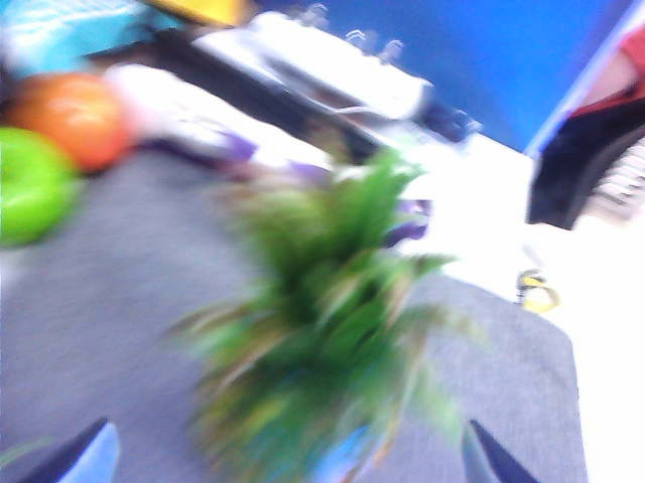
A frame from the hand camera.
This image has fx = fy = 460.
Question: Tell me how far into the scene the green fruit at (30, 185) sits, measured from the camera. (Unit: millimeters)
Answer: approx. 300 mm

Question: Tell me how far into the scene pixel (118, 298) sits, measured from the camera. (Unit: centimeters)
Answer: approx. 30.9 cm

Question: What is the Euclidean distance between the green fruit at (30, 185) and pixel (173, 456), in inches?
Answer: approx. 7.7 in

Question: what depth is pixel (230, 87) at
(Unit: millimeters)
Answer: approx. 432 mm

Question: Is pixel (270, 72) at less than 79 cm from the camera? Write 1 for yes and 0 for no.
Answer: 1

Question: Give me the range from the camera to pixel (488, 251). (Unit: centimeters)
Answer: approx. 48.5 cm

